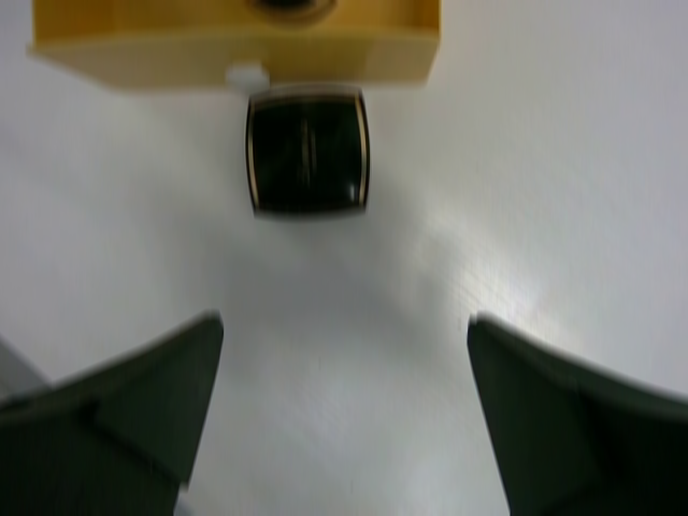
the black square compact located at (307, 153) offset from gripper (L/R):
1.9 centimetres left
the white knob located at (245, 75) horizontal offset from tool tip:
4.6 centimetres left
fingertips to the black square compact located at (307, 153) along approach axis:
10.9 centimetres
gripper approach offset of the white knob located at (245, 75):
11.7 centimetres
